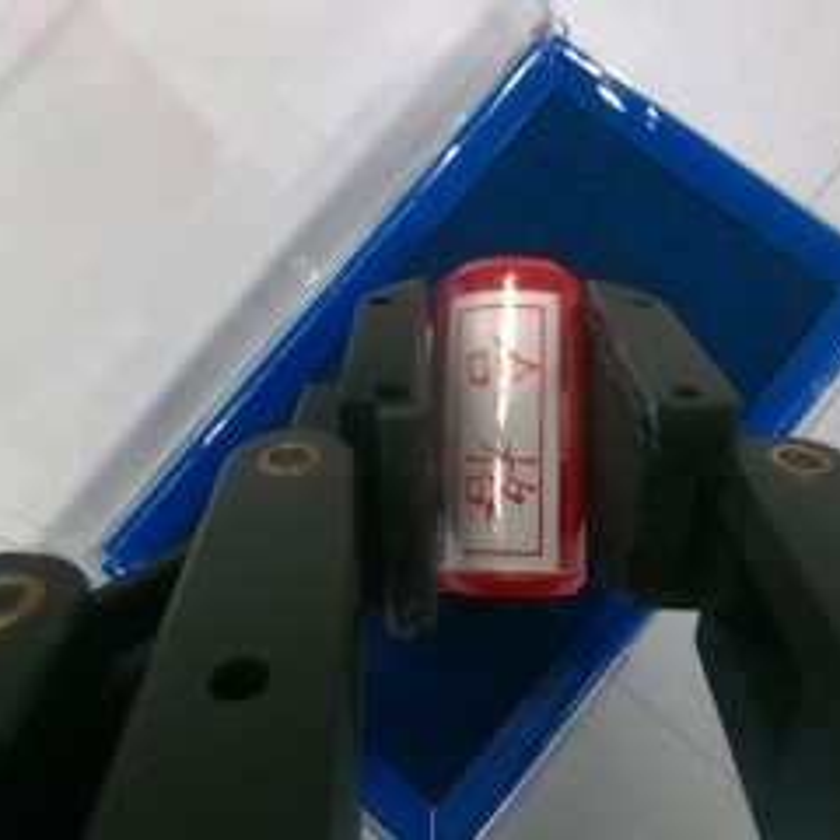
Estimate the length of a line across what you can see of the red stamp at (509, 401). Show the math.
Physical span ≈ 4.7 cm
Edge pixels: (507, 257), (512, 593)
Span in pixels = √((512 - 507)² + (593 - 257)²) = 336 px
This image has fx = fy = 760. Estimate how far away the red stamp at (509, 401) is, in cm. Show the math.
Distance = focal length × physical span / span in pixels = 760 × 4.7 / 336 = 10.6 cm
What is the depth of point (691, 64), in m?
0.159
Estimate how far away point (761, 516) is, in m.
0.073
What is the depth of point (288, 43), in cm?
16.6
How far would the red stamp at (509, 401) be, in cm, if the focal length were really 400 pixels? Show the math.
Distance = focal length × physical span / span in pixels = 400 × 4.7 / 336 = 5.6 cm
